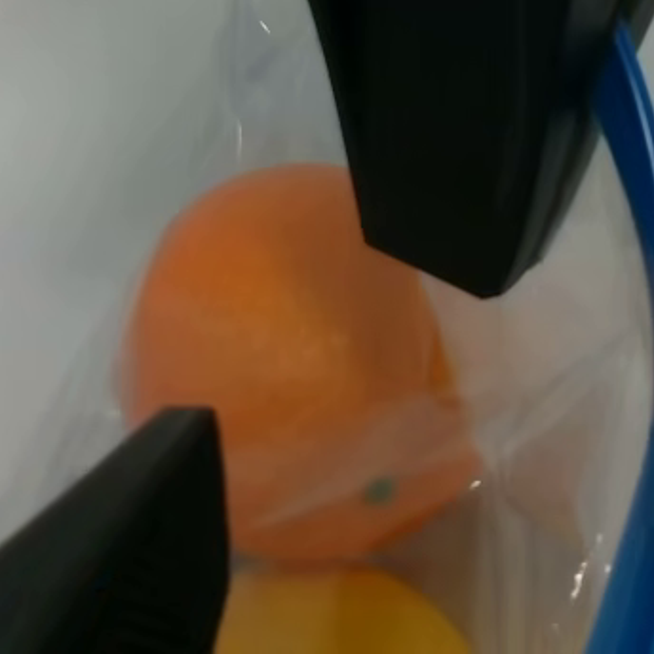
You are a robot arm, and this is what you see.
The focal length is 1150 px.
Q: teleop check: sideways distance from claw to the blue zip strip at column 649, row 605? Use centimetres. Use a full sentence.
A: The off-center distance of the blue zip strip at column 649, row 605 from the gripper centerline is 0.9cm right.
